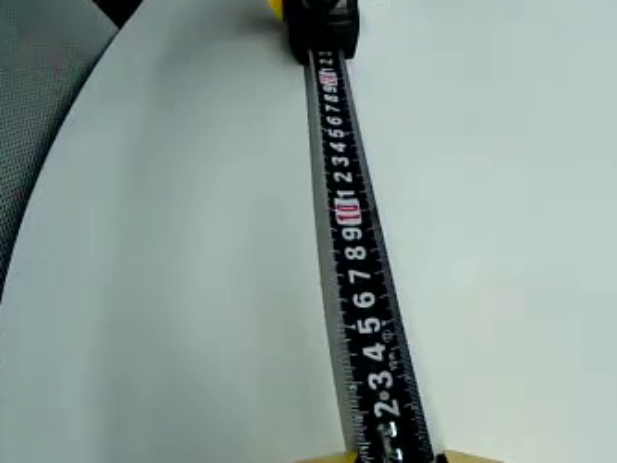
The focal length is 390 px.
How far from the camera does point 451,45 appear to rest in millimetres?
246

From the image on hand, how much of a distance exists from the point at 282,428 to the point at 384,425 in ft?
0.133

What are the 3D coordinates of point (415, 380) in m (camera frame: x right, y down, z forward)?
(0.038, 0.055, 0.133)

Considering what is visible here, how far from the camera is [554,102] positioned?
8.08 inches

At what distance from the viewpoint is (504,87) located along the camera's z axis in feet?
0.707

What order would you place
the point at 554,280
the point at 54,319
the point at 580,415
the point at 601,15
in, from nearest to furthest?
the point at 580,415, the point at 554,280, the point at 54,319, the point at 601,15

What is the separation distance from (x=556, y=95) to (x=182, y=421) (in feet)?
0.908

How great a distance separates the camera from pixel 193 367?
149 mm

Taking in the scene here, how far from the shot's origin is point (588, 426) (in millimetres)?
109

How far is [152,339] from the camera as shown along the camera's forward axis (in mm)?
158

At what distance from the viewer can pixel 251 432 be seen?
0.433 ft

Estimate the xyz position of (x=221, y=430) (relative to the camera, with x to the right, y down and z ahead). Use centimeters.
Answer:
(-3.6, 7.4, 13.4)

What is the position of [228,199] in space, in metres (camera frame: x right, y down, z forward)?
(-0.040, -0.016, 0.192)

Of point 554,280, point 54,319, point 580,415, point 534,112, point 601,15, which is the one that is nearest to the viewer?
point 580,415

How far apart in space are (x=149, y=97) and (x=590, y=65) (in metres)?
0.329

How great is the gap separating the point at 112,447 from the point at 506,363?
16.7 centimetres

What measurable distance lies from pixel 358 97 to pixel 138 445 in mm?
211

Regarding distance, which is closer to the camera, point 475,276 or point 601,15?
point 475,276

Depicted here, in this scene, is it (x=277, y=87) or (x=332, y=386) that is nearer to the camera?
(x=332, y=386)

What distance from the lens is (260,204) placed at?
18.7 centimetres

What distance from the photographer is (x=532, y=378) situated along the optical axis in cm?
12.5

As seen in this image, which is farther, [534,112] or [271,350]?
[534,112]

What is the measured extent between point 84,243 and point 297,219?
122 mm
